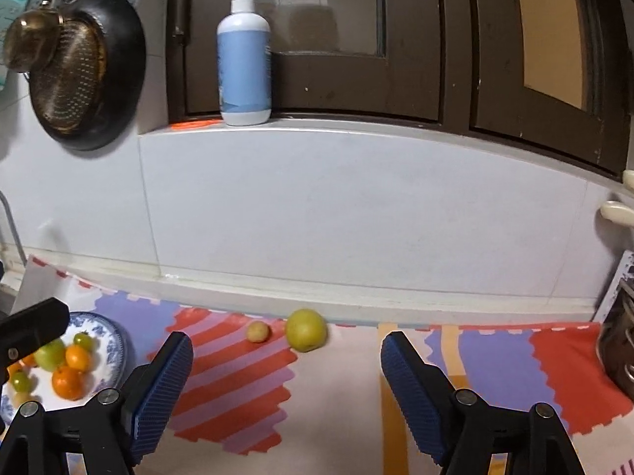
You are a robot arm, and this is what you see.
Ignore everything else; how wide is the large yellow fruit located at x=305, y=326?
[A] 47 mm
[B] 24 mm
A
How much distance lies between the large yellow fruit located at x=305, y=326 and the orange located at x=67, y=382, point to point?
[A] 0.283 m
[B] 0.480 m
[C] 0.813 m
A
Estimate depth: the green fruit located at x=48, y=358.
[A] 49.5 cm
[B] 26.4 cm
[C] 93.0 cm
B
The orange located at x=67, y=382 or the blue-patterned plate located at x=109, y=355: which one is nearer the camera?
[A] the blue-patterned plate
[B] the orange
B
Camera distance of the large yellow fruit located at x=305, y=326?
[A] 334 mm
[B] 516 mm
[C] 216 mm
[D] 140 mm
A
